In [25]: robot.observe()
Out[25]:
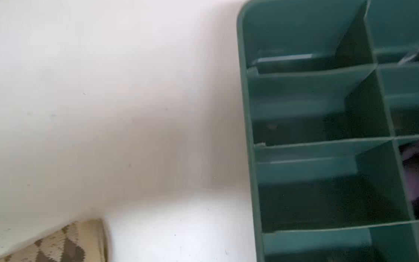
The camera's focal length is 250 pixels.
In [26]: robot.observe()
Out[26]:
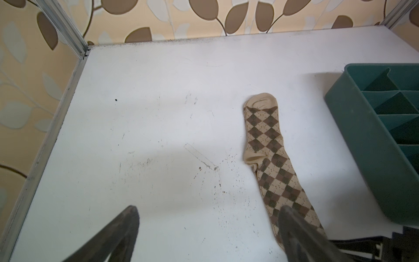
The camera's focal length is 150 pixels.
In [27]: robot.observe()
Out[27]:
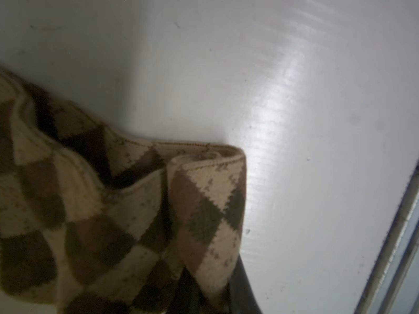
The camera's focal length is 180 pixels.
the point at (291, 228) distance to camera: 107 mm
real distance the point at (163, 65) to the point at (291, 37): 65 mm
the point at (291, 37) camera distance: 87 mm
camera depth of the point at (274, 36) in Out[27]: 86 mm
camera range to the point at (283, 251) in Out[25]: 233 mm
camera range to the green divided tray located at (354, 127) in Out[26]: 310 mm
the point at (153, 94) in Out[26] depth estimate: 390 mm
